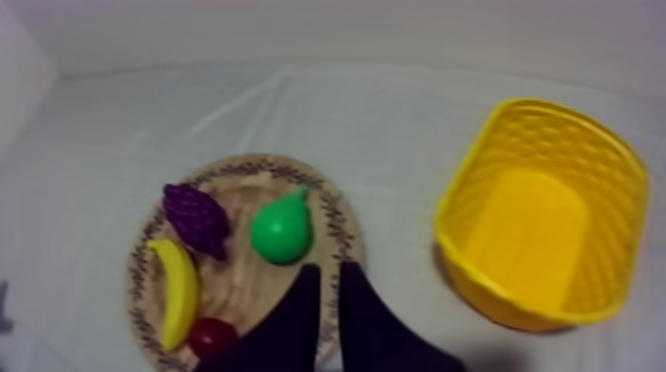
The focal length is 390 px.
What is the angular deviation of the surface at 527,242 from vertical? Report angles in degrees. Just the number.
89

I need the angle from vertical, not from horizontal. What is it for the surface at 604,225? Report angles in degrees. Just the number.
18

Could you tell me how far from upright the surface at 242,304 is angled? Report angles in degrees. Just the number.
88

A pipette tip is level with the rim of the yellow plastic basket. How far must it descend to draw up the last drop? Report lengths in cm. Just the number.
10.6

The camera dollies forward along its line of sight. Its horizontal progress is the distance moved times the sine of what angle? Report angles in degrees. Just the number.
34

